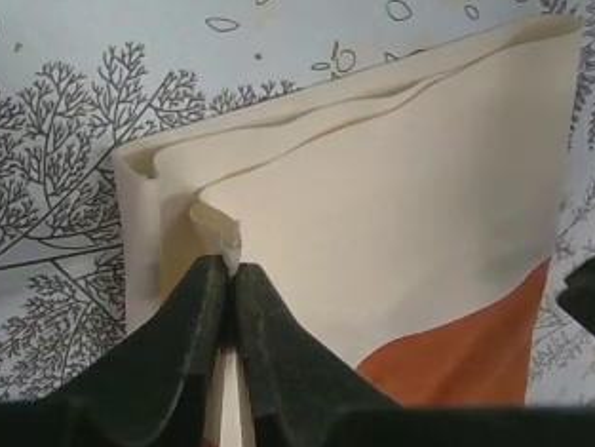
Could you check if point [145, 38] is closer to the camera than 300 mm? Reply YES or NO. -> YES
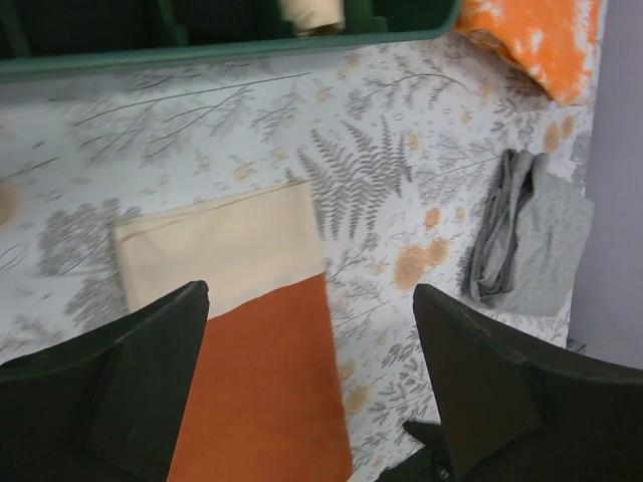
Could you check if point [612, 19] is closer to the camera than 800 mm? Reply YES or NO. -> YES
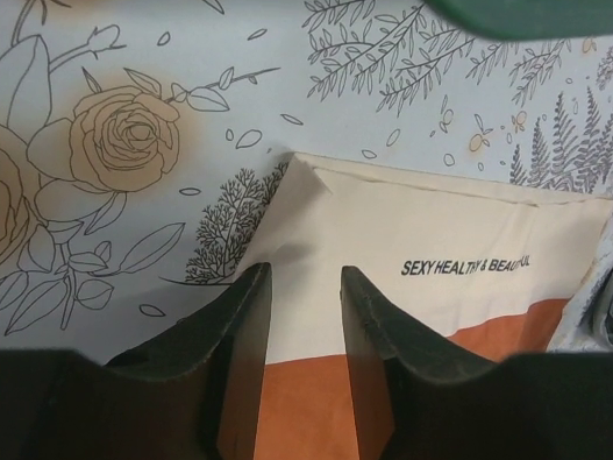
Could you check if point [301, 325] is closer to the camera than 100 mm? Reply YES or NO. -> NO
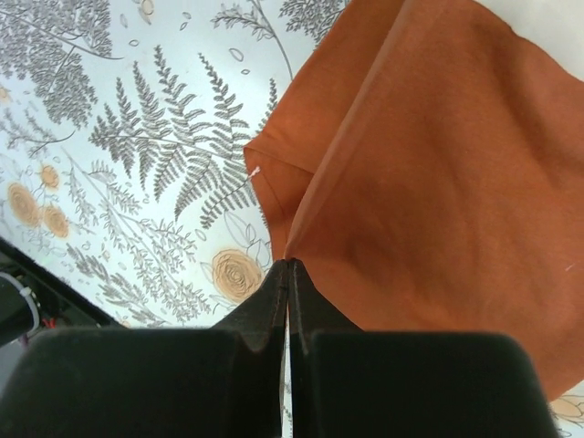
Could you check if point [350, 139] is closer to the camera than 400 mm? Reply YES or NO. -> YES
